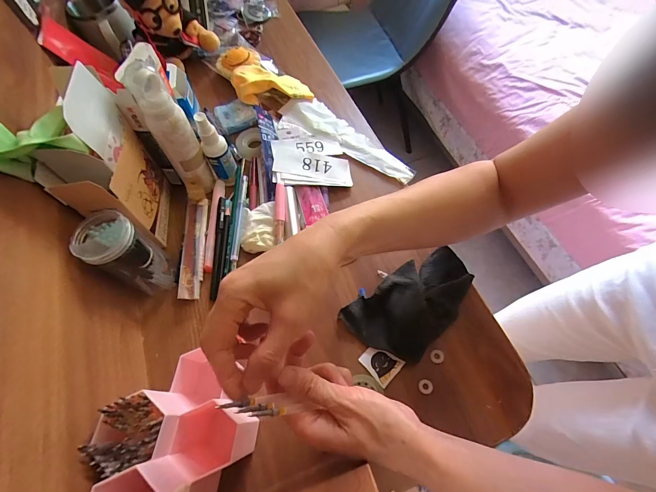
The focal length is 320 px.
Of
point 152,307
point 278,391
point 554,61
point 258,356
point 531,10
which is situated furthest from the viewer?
point 531,10

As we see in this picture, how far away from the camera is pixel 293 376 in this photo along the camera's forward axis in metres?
0.24

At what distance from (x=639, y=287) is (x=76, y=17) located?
104.0 cm

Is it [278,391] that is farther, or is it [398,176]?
[398,176]

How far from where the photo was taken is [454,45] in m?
1.16

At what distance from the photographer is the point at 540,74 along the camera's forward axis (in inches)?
40.32

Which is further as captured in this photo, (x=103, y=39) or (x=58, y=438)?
(x=103, y=39)

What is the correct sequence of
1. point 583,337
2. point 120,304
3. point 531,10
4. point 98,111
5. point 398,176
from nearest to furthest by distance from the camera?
point 98,111, point 120,304, point 398,176, point 583,337, point 531,10

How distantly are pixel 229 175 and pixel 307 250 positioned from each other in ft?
0.99

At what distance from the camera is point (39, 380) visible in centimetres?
23.9

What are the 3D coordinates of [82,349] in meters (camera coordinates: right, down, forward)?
(-0.230, 0.097, 0.296)

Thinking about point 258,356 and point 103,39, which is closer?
point 258,356

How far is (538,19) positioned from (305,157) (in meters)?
1.37

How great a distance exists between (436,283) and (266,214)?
23.8 cm

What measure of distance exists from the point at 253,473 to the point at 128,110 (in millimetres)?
418

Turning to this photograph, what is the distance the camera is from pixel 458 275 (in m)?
0.39

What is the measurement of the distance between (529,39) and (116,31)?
1302mm

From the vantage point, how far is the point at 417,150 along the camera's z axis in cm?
153.8

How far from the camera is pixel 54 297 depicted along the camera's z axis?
0.932ft

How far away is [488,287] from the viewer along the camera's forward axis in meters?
1.18

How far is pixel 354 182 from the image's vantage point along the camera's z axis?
1.540 feet

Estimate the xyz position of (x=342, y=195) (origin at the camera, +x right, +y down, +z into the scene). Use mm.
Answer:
(21, -74, 465)

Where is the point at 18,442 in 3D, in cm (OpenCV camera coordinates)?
(-20.0, 12.7, 20.4)
